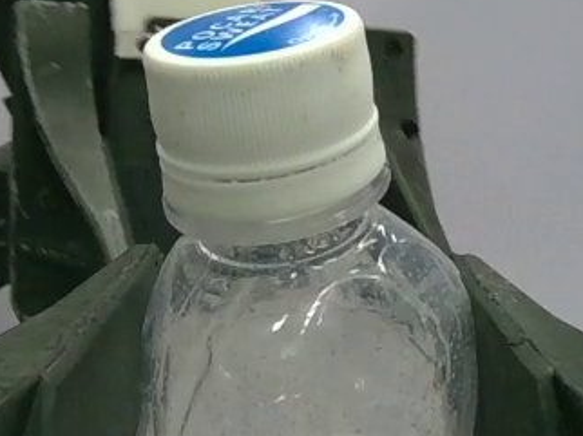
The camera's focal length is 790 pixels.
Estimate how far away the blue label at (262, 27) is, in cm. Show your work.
Physical span: about 2.4 cm
Edges: (161, 40), (344, 18)
Span in pixels = sqrt((344 - 161)^2 + (40 - 18)^2) = 184 px
Depth = focal length * physical span / span in pixels = 790 * 2.4 / 184 = 10.3 cm
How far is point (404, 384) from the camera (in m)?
0.107
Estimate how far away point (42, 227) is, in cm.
23.9
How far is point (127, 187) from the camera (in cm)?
26.6
